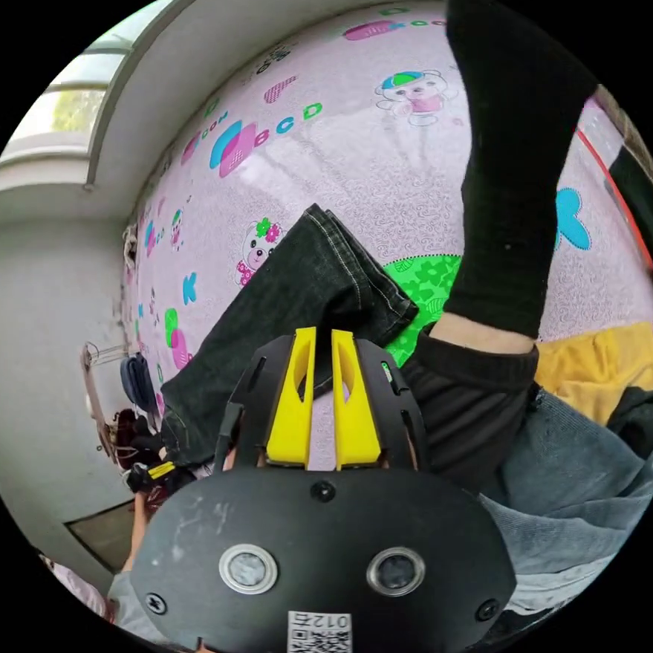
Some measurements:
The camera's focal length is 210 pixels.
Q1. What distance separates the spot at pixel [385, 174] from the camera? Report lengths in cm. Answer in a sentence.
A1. The z-distance from the camera to the spot at pixel [385, 174] is 38.8 cm.

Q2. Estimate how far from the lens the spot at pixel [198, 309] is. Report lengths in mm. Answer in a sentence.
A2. The spot at pixel [198, 309] sits 748 mm from the camera.

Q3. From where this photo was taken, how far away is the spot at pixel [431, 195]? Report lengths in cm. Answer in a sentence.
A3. In camera coordinates, the spot at pixel [431, 195] has a depth of 34.8 cm.

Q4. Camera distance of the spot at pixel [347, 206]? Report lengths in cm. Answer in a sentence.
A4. Along the camera's viewing axis, the spot at pixel [347, 206] is 43.9 cm out.

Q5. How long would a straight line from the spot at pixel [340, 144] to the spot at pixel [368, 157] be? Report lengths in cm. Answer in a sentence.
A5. The estimated distance from the spot at pixel [368, 157] to the spot at pixel [340, 144] is 10.0 cm.

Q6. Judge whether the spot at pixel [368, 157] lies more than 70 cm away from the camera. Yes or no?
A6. No.

